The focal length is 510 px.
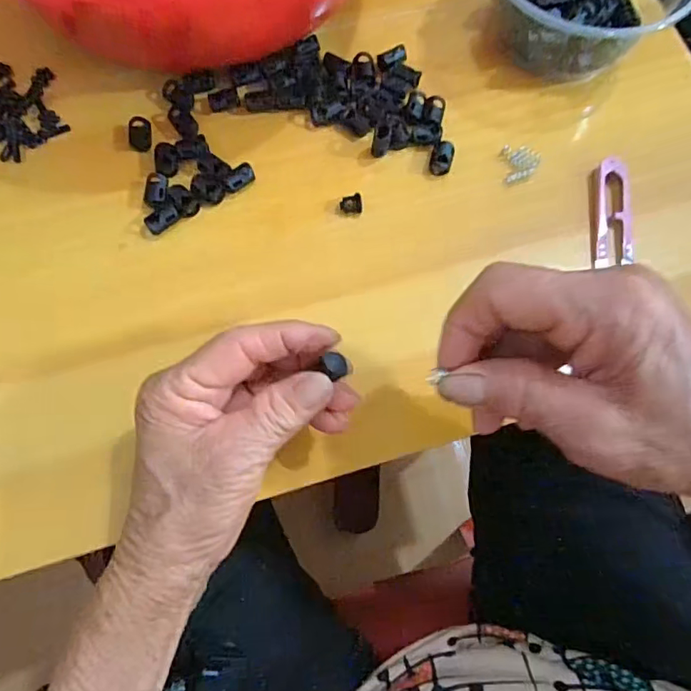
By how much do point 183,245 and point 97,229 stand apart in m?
0.053

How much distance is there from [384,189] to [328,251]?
5.4 centimetres

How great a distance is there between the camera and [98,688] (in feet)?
0.665

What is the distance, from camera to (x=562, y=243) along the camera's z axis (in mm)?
316

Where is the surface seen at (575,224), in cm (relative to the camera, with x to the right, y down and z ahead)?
(14.4, -7.6, 31.9)

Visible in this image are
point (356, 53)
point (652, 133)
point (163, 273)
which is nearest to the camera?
point (163, 273)

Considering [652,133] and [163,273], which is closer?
[163,273]

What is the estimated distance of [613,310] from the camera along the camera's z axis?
16.4 centimetres

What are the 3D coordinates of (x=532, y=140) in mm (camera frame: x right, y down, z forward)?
(124, -136, 338)

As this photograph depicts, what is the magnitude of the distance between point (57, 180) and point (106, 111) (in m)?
0.058

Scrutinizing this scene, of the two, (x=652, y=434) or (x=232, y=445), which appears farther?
(x=232, y=445)

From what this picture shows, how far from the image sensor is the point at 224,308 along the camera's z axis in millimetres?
309

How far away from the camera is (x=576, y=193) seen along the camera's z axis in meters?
0.325

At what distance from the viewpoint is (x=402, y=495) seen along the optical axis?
73.3 centimetres

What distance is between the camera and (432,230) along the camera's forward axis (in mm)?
319

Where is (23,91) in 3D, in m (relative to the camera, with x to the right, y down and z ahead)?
(-0.214, -0.169, 0.338)

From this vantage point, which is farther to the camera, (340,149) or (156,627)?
(340,149)

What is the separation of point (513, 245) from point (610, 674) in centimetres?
25.2

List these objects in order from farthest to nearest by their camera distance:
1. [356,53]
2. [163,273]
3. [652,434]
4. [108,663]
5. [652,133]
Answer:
[652,133], [356,53], [163,273], [108,663], [652,434]

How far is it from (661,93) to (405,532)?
1.946 ft

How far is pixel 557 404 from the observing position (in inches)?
7.08

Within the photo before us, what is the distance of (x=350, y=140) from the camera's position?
0.334 metres

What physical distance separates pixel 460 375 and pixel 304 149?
0.205 m
